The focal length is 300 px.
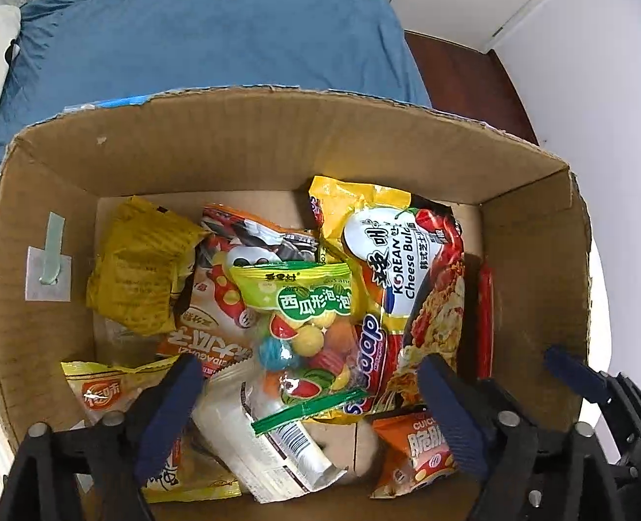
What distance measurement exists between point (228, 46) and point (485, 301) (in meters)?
0.755

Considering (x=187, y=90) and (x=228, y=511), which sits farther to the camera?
(x=228, y=511)

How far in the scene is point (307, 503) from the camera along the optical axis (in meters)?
0.170

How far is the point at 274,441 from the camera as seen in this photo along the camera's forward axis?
0.147 metres

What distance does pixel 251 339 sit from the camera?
0.554 feet

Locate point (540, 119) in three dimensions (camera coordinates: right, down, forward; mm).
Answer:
(1288, -821, 1267)

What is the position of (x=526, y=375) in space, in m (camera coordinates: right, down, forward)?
(0.162, 0.088, 0.184)

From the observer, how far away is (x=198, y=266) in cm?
16.3

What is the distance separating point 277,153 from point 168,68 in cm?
65.5

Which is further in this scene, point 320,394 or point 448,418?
point 320,394

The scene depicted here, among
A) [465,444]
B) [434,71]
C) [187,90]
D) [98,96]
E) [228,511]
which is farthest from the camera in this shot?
[434,71]

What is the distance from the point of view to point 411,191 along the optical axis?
208 mm

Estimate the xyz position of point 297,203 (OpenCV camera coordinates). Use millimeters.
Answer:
(-16, -39, 206)

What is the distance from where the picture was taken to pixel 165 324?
0.495ft

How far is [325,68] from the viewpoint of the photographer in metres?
0.606

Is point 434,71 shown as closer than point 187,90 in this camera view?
No

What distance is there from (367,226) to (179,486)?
0.679 ft

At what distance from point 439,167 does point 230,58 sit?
0.651 m

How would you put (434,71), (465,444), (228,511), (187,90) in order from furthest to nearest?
(434,71), (228,511), (187,90), (465,444)

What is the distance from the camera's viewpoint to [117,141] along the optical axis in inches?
4.45

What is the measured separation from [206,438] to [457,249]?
20.1 centimetres

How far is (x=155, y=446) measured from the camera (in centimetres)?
6.4

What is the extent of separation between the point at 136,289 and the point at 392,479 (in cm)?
21.3
